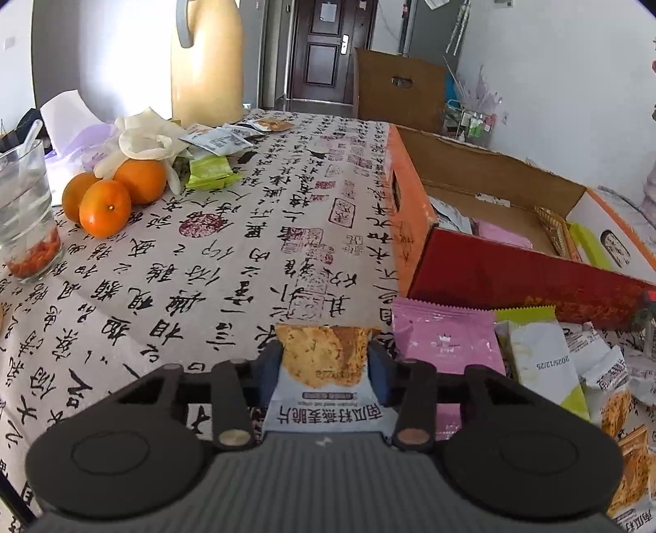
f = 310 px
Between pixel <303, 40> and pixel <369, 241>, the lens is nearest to pixel <369, 241>.
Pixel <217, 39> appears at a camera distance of 38.3 cm.
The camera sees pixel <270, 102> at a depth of 352.7 cm.
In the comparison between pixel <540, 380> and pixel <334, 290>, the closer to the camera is pixel <540, 380>.
